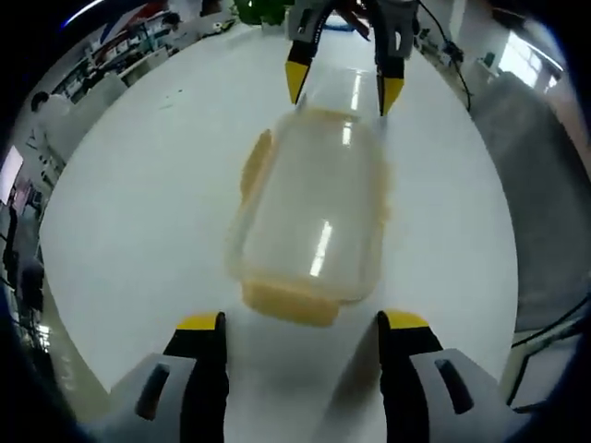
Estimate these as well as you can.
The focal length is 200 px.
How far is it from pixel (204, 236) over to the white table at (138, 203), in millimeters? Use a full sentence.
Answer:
Measured point to point, pixel (204, 236) and the white table at (138, 203) are 111 mm apart.
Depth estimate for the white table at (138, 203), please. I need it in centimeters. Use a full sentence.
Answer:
Relative to the camera, the white table at (138, 203) sits at a depth of 16.5 cm.
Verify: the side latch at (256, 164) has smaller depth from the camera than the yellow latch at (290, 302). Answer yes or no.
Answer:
No
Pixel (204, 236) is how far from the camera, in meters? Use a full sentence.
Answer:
The depth of pixel (204, 236) is 0.146 m.
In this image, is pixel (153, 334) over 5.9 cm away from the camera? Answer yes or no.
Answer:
Yes
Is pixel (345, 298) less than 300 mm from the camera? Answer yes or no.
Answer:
Yes
